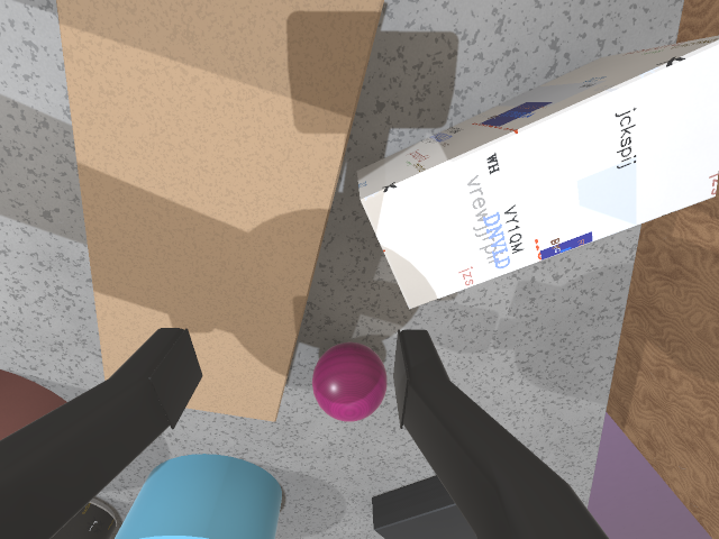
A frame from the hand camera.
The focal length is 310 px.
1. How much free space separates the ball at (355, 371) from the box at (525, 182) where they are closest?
4.8 centimeters.
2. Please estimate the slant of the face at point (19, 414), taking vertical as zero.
0 degrees.
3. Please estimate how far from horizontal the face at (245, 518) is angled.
90 degrees.
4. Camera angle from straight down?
28 degrees.
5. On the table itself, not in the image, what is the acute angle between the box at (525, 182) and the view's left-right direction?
24 degrees.
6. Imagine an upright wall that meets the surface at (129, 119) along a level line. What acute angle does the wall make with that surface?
90 degrees.
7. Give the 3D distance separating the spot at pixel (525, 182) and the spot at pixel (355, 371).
10.7 centimeters.
